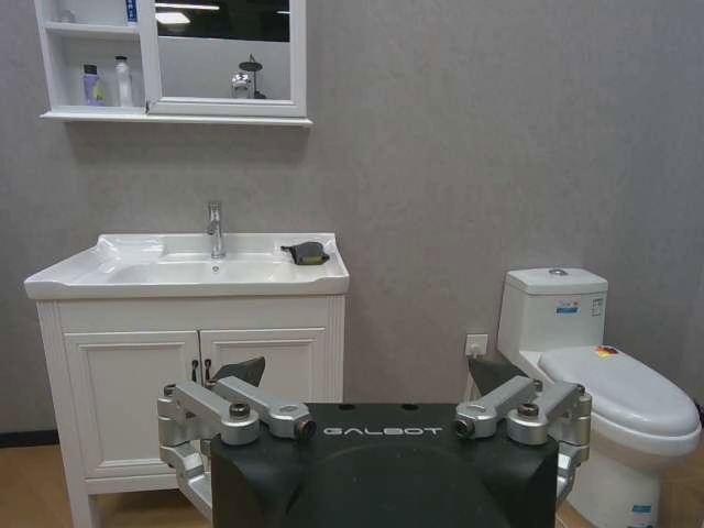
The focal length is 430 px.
> What is the distance between the camera and the white washbasin @ (78, 275)?
3.9 ft
> Identify the one closer to the camera: the spot at pixel (374, 252) or the cabinet @ (66, 111).
the cabinet @ (66, 111)
> Find the depth of the spot at pixel (453, 221).
5.2 ft
